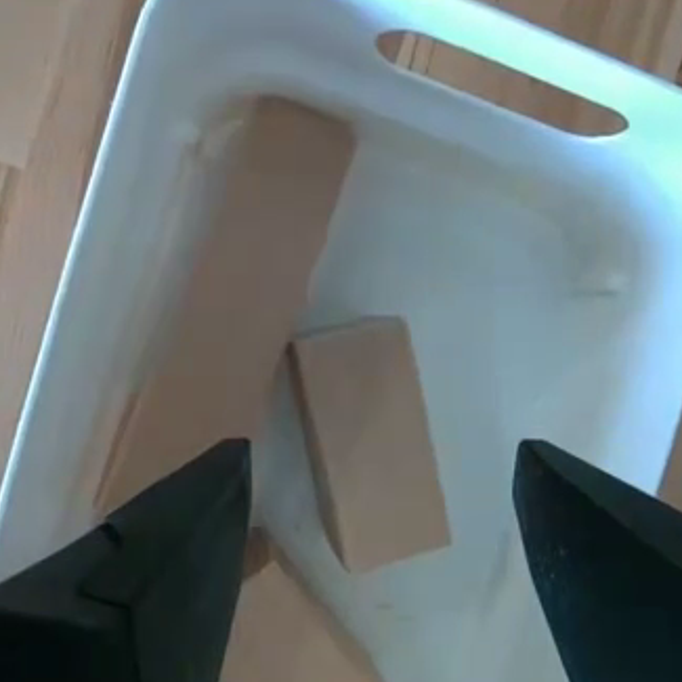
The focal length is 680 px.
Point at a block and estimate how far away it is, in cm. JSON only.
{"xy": [301, 678], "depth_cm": 17.6}
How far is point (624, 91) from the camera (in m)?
0.129
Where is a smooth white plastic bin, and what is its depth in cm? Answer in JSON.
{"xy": [571, 257], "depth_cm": 21.3}
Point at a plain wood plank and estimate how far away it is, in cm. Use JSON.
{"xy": [353, 361], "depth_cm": 17.5}
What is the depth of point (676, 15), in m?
0.215
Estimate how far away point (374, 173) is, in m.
0.201
